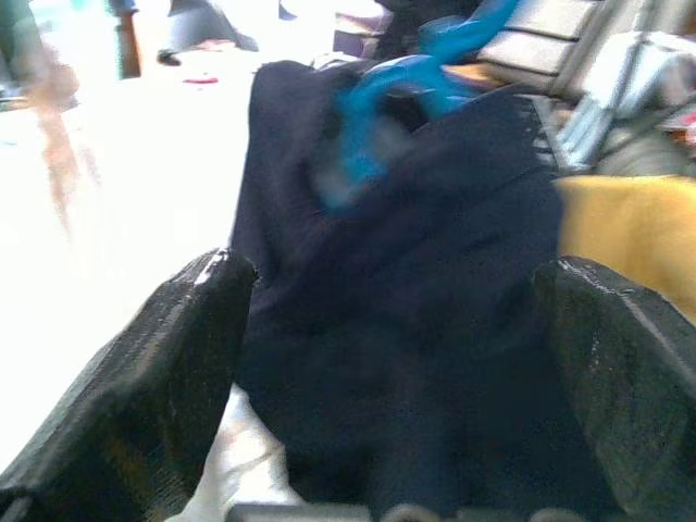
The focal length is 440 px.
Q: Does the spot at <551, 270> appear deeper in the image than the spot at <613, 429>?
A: Yes.
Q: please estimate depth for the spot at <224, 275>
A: The camera's distance to the spot at <224, 275> comes out to 8.5cm.
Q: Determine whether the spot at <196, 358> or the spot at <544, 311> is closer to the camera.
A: In this photo, of the spot at <196, 358> and the spot at <544, 311>, the one closer to the camera is the spot at <196, 358>.
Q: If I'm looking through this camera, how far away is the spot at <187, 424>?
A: The spot at <187, 424> appears at a camera distance of 6.8cm.
